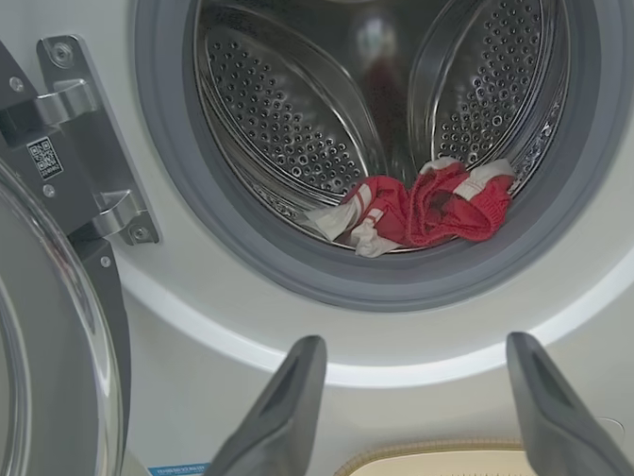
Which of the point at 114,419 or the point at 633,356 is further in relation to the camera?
the point at 633,356

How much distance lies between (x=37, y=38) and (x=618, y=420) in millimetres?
556

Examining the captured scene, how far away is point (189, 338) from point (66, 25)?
0.715 ft

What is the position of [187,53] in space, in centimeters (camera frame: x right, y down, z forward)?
(-7.2, -10.5, 28.9)

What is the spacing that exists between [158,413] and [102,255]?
18.7 centimetres

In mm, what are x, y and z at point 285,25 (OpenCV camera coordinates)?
(-35, -256, 591)

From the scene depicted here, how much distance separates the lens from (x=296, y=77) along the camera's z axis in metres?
0.611

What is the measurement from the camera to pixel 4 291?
21.7cm

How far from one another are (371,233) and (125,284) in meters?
0.194

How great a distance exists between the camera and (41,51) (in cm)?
28.2

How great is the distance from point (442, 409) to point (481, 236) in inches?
6.56

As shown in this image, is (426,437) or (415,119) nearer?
(426,437)

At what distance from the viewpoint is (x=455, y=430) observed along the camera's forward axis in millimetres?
421

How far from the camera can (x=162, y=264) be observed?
0.362m

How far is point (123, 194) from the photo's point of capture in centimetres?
32.6

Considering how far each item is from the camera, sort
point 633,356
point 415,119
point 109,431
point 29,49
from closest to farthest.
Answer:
point 109,431, point 29,49, point 633,356, point 415,119

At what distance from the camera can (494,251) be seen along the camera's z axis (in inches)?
13.56

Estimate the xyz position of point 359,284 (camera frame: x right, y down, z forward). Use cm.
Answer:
(3.5, 3.9, 36.7)

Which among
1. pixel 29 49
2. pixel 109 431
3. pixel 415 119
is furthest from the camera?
pixel 415 119

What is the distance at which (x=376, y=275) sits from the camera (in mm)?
377

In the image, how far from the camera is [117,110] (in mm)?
307

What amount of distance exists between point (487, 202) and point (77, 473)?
12.72 inches
